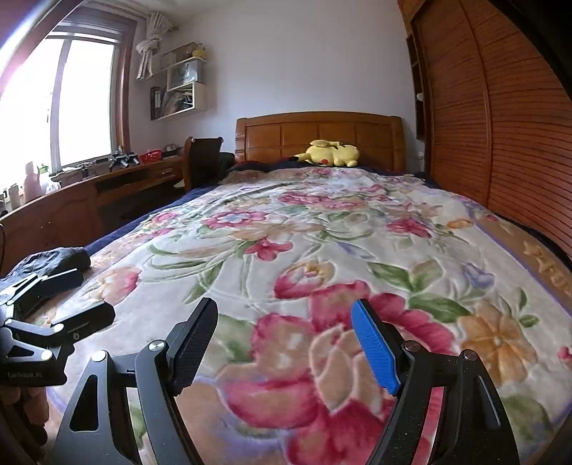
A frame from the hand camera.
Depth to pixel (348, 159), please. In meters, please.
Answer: 1.401 m
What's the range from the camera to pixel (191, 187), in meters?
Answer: 1.306 m
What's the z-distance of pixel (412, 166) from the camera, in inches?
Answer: 61.0 in
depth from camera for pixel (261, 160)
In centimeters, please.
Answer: 173.3 cm
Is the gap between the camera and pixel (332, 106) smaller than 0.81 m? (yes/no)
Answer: No
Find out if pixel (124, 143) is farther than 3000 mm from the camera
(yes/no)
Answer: No
